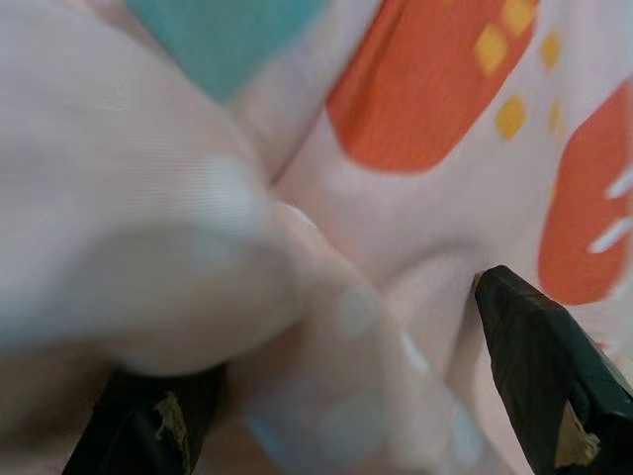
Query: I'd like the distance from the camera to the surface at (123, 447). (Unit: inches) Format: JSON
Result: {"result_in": 2.4}
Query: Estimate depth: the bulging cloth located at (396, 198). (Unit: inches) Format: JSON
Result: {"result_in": 3.5}
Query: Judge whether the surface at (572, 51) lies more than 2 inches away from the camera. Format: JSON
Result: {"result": true}
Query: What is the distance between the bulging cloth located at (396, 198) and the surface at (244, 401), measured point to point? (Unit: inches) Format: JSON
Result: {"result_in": 2.0}
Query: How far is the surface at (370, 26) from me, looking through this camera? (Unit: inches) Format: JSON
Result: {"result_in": 3.5}
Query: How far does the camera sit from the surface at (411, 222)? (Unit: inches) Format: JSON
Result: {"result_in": 3.6}
